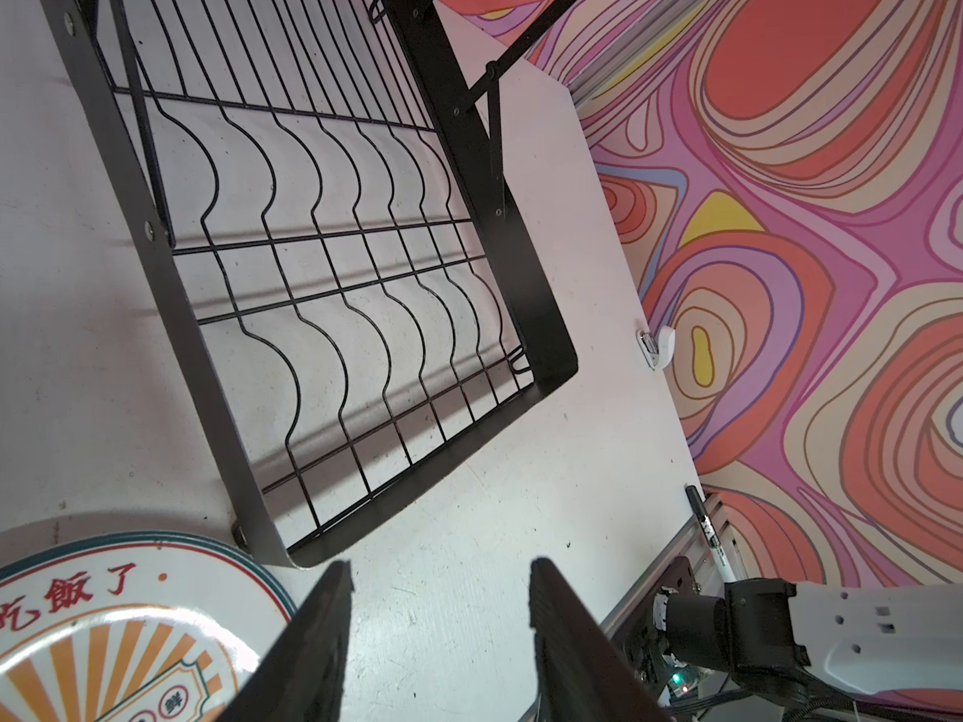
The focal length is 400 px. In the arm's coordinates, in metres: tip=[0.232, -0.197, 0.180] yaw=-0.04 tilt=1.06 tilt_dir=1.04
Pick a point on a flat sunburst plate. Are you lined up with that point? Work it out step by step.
Flat sunburst plate: at (47, 624)
Going straight down, the gripper lands at: (270, 569)
Error right in the picture: about -0.066 m
Error up in the picture: about -0.018 m
Picture right, in the arm's axes = (cos(yaw), sin(yaw)) = (cos(-0.04), sin(-0.04)) = (0.999, -0.040)
Picture up, in the arm's axes = (-sin(yaw), cos(yaw)) = (0.040, 0.999)
Move = error right * picture right + error up * picture up = -0.066 * (0.999, -0.040) + (-0.018) * (0.040, 0.999) = (-0.067, -0.015) m
Goal = tip + move = (0.232, -0.197) + (-0.067, -0.015) = (0.165, -0.212) m
Length of the move = sqrt((-0.067)^2 + (-0.015)^2) = 0.069 m
Lined up (within 0.02 m)? 0.069 >= 0.02, so no
